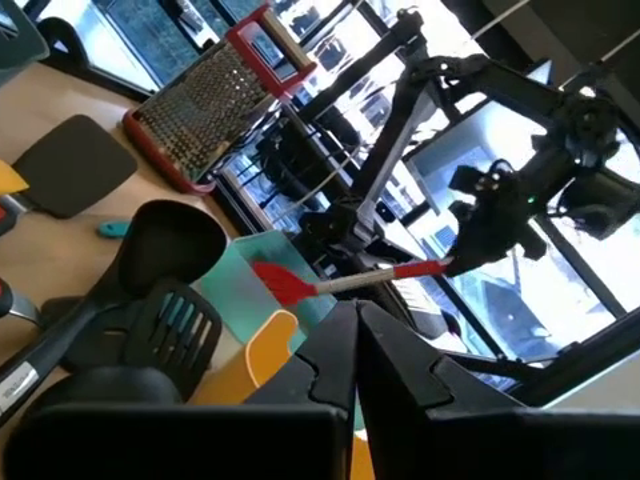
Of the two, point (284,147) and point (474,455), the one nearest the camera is point (474,455).
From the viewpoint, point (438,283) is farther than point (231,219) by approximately 107 inches.
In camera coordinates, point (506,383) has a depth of 24 inches.
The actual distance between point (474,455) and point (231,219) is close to 27 inches.
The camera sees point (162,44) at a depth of 140 inches.
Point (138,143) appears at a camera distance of 23 inches.
